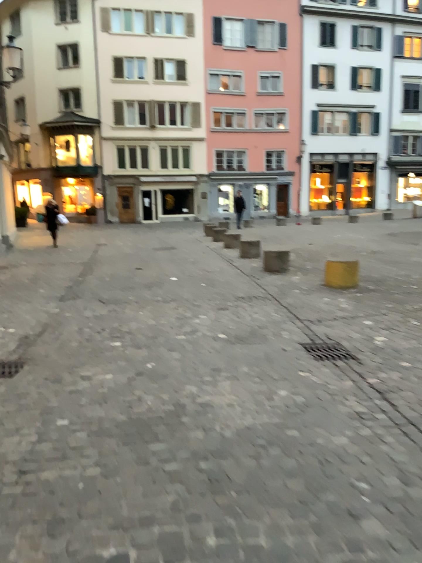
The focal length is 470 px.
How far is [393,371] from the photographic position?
149 inches

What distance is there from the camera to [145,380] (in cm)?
363

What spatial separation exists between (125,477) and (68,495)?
27 centimetres

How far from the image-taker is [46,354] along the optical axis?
4.47 meters

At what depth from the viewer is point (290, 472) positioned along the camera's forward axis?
2.31m

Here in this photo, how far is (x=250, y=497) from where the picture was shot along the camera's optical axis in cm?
211

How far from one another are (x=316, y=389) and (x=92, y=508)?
6.18ft

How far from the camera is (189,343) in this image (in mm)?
4609

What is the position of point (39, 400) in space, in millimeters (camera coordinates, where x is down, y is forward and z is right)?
(892, 3348, -1218)

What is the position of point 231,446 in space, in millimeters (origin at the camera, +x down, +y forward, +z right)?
(939, 2572, 114)

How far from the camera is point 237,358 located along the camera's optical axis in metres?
4.14

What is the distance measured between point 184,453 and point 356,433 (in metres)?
1.01

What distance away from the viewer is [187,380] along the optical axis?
3.61 m

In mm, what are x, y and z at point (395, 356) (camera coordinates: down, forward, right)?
(714, 4137, 1638)

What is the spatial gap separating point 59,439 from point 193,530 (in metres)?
1.17

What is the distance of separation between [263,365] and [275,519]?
202 cm

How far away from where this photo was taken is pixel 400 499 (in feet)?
6.90
